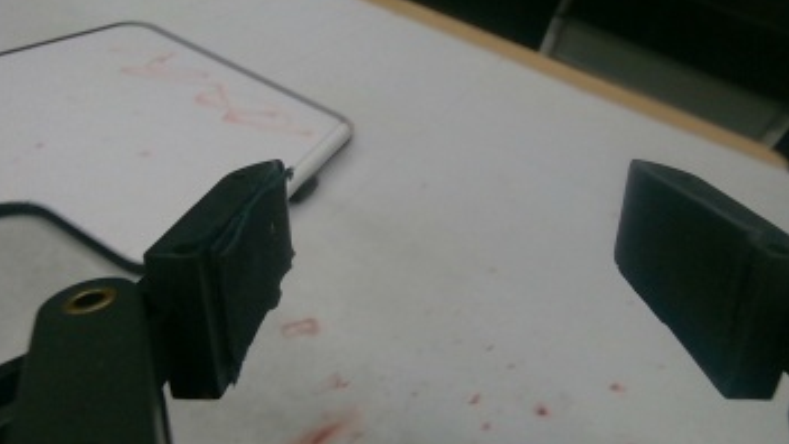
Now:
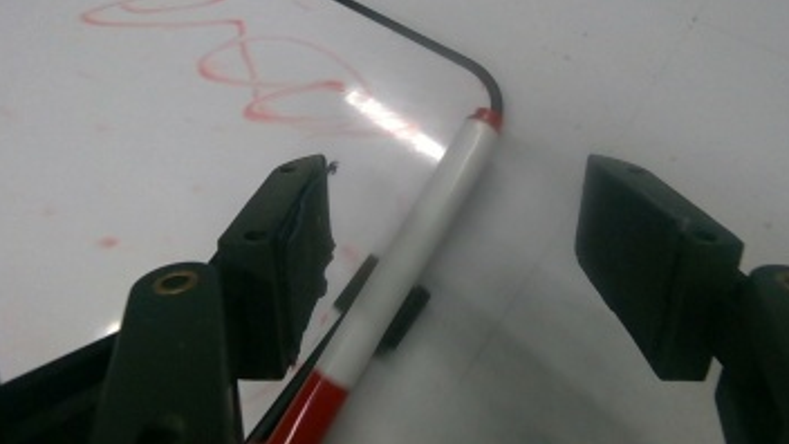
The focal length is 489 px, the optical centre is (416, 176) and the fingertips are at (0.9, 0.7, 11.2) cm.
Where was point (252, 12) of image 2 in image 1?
[225, 83]
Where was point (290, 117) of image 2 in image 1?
[250, 122]
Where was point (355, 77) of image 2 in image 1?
[283, 113]
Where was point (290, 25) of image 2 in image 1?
[247, 90]
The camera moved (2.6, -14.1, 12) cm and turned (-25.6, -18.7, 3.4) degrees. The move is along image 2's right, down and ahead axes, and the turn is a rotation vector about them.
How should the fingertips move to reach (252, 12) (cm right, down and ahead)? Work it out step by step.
Same point in image 1: (225, 83)
Lens distortion: small
With the camera's turn undone = (225, 83) rotated by (25.6, 18.7, -3.4) degrees = (363, -157)
Shift in y = -157 − 12 = -169 px
Pixels from centre = -157 − 176 = -333 px
Depth = (focal length × move down − pixels from centre × move ahead) / shift = (489 × (-14.1) − (-333) × 12) / (-169) = (-6894.9 − (-3996)) / (-169) = -2898.9 / (-169) = 17.2 cm
Right of the camera = (x − centre x) × depth / focal length = (252 − 416) × 17.2 / 489 = -5.8 cm
Down from the camera = (y − centre y) × depth / focal length = (12 − 176) × 17.2 / 489 = -5.8 cm
Offset = (right, down, depth) − fingertips = (-5.8, -5.8, 17.2) − (0.9, 0.7, 11.2) = (-6.7, -6.5, 6.0) cm
Between the fingers? no
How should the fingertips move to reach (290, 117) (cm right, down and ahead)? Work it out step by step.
Same point in image 1: (250, 122)
Lens distortion: small
With the camera's turn undone = (250, 122) rotated by (25.6, 18.7, -3.4) degrees = (395, -112)
Shift in y = -112 − 117 = -229 px
Pixels from centre = -112 − 176 = -288 px
Depth = (focal length × move down − pixels from centre × move ahead) / shift = (489 × (-14.1) − (-288) × 12) / (-229) = (-6894.9 − (-3456)) / (-229) = -3438.9 / (-229) = 15.0 cm
Right of the camera = (x − centre x) × depth / focal length = (290 − 416) × 15.0 / 489 = -3.9 cm
Down from the camera = (y − centre y) × depth / focal length = (117 − 176) × 15.0 / 489 = -1.8 cm
Offset = (right, down, depth) − fingertips = (-3.9, -1.8, 15.0) − (0.9, 0.7, 11.2) = (-4.8, -2.5, 3.8) cm
Between the fingers? no
